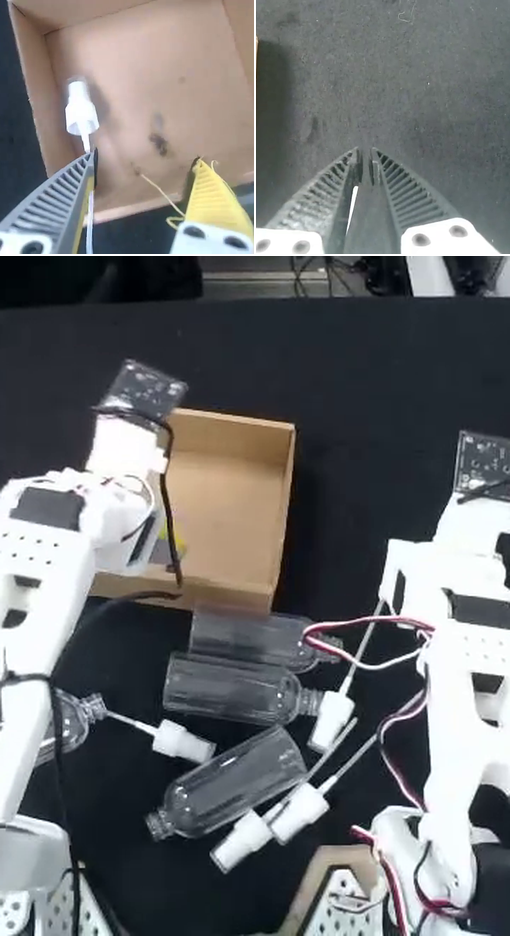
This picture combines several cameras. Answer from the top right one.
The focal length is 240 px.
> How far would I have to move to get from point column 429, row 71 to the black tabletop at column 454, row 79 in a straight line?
0.020 metres
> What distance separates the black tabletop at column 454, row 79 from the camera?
0.187 metres
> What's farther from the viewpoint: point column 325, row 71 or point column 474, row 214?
Point column 325, row 71
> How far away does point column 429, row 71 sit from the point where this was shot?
0.189 metres
